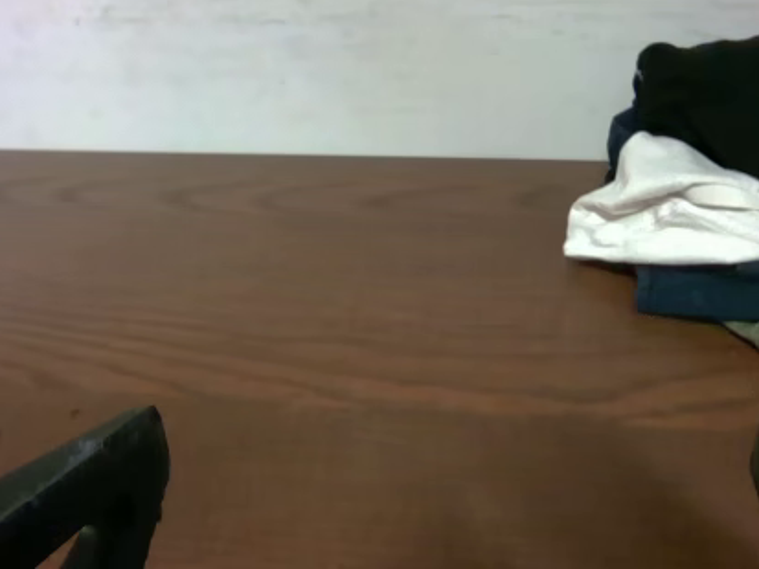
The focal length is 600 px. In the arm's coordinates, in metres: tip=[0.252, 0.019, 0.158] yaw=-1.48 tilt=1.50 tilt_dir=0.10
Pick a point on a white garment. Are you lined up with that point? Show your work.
White garment: at (684, 211)
Going straight down, the gripper lands: below the picture
Error right in the picture ≈ 0.139 m
Error up in the picture ≈ 0.279 m
Picture right, in the arm's axes = (cos(yaw), sin(yaw)) = (cos(-1.48), sin(-1.48)) = (0.091, -0.996)
Picture up, in the arm's axes = (-sin(yaw), cos(yaw)) = (0.996, 0.091)
Move = error right × picture right + error up × picture up = 0.139 × (0.091, -0.996) + 0.279 × (0.996, 0.091) = (0.291, -0.113) m
New position = tip + move = (0.252, 0.019) + (0.291, -0.113) = (0.543, -0.094) m
Length of the move = √(0.291² + (-0.113)²) = 0.312 m
Lined up (within 0.02 m)? 0.312 ≥ 0.02, so no
